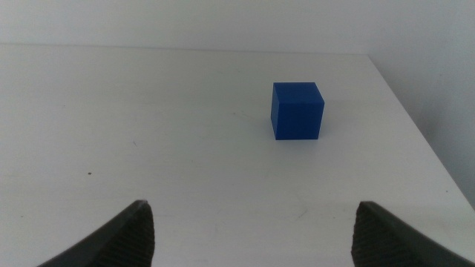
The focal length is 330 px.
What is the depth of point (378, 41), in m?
0.600
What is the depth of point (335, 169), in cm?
35.8
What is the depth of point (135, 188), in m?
0.330
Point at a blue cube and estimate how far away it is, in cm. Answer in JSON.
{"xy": [297, 111], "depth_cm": 37.7}
